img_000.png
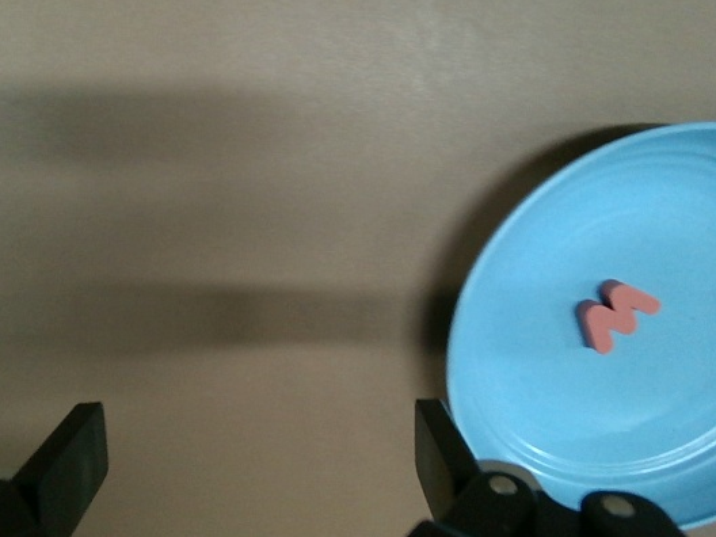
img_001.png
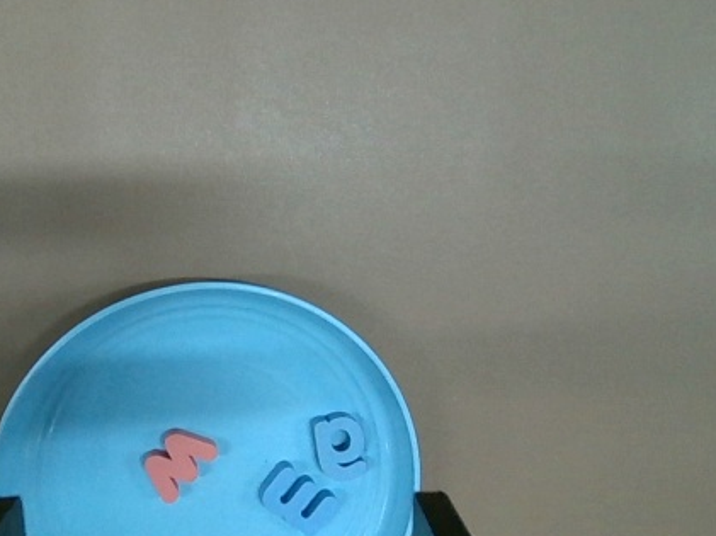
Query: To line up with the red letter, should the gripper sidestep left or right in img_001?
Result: Left.
